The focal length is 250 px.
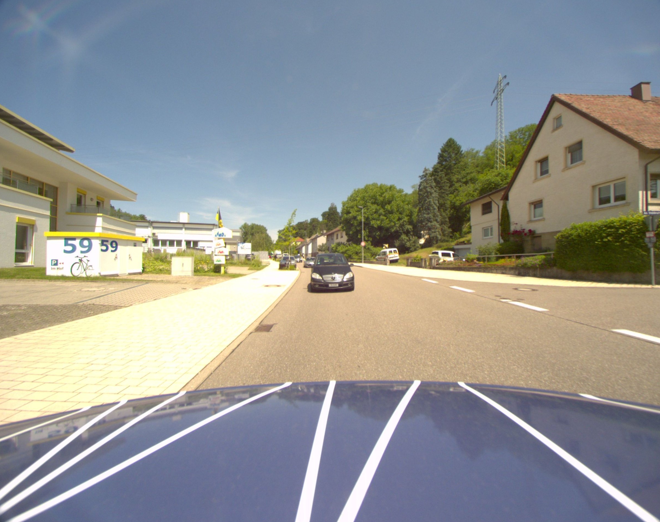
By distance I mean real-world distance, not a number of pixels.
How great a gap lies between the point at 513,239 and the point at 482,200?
9838 mm

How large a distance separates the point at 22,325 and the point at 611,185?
897 inches

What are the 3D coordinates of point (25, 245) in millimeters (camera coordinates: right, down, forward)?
(-17058, -899, 14265)

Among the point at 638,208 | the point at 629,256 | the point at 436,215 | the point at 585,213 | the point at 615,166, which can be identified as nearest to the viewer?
the point at 629,256

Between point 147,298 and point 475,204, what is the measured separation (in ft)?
102

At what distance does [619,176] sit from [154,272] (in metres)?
25.7

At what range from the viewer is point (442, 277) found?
14.8 metres

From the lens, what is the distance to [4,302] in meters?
7.20

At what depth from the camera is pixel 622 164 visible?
11.9 m

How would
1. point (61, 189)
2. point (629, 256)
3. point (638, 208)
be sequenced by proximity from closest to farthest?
1. point (629, 256)
2. point (638, 208)
3. point (61, 189)

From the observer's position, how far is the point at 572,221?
47.3 feet

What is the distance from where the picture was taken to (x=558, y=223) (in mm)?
15317

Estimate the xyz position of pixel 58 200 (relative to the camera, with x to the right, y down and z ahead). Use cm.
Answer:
(-2067, -459, 1925)

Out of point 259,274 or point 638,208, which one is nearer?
point 638,208

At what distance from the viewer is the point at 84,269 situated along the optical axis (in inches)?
455

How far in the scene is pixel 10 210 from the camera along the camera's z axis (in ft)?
42.1

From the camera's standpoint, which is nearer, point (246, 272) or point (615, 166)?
point (615, 166)

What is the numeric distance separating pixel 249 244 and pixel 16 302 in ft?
88.6

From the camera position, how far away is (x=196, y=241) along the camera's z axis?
48.7m

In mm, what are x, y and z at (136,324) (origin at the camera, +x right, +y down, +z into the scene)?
(-4351, 1434, 5730)

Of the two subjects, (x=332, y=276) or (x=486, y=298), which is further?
(x=332, y=276)

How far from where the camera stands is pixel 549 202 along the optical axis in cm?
1591

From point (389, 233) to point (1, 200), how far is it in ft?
127
